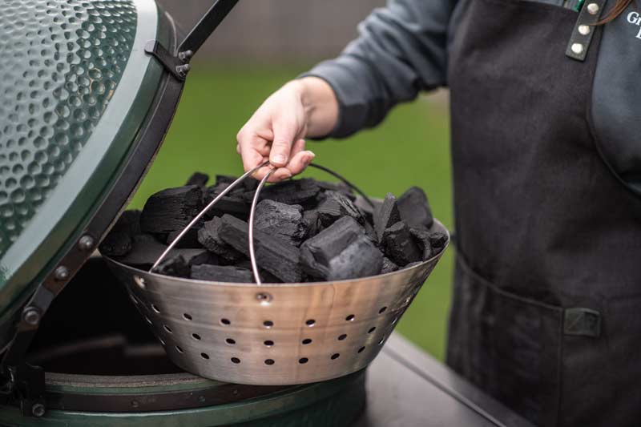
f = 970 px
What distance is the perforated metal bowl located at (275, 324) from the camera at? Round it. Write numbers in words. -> Ninety-six centimetres.
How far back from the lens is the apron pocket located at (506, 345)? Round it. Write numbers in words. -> One hundred forty-one centimetres.
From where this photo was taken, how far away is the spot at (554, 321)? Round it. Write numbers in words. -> One hundred thirty-two centimetres.
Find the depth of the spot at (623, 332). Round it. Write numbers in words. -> One hundred twenty-nine centimetres.
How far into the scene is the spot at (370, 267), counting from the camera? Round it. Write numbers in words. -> One hundred one centimetres.
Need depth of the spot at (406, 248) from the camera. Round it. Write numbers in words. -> One hundred seven centimetres.
